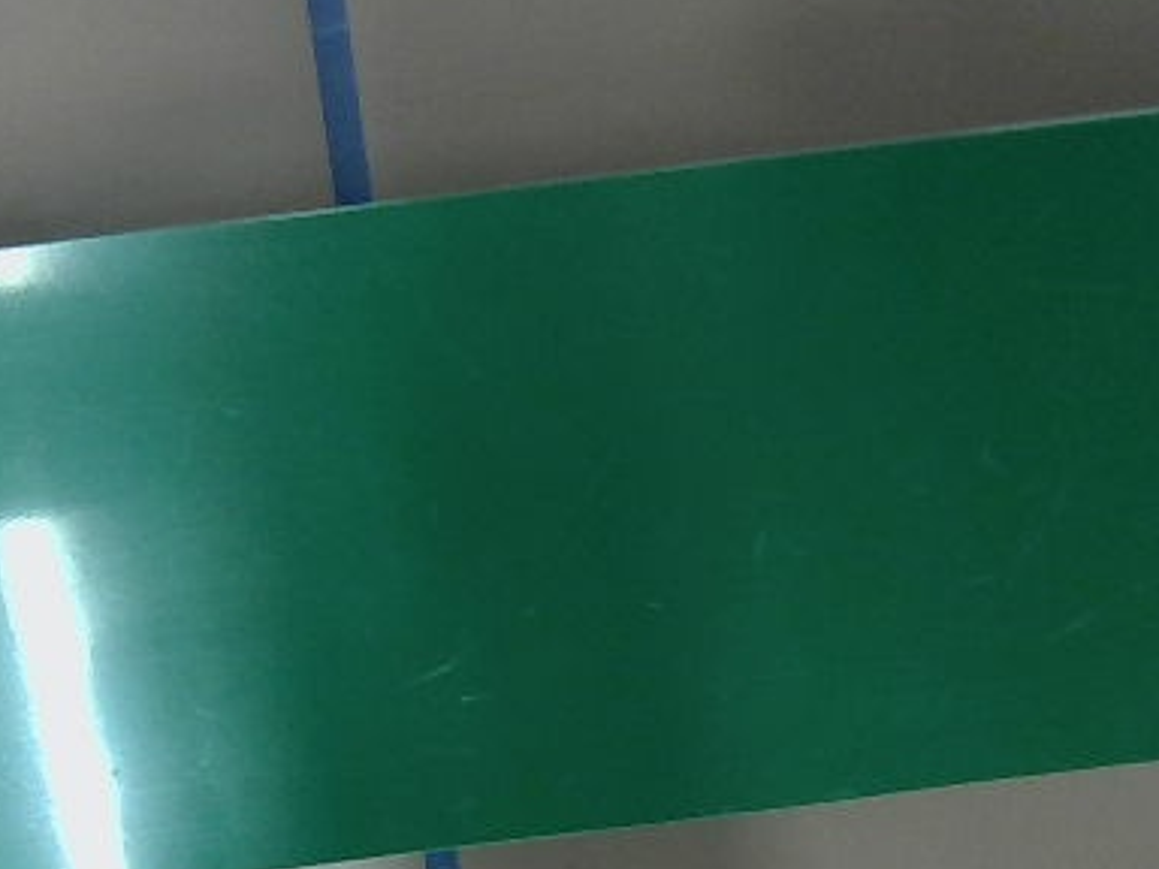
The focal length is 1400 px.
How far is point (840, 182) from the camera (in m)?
0.312
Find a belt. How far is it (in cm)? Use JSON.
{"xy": [415, 532], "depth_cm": 32.4}
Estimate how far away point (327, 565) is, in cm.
32.5
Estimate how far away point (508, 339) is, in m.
0.316
